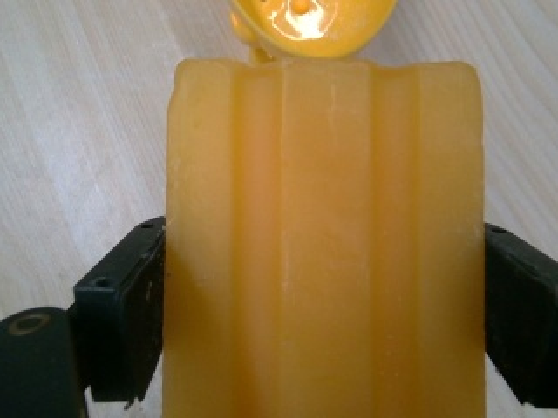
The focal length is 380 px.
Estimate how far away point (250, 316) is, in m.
0.08
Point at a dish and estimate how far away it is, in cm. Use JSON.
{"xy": [311, 20], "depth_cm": 13.4}
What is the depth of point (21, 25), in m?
0.19
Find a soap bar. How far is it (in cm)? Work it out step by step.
Location: (326, 235)
Edge pixels: (166, 238), (483, 238)
Span in pixels = 483 - 166 = 317 px
True span ~ 6.6 cm
Distance = focal length * true span / span in pixels = 380 * 6.6 / 317 = 7.9 cm
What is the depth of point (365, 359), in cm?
7.6
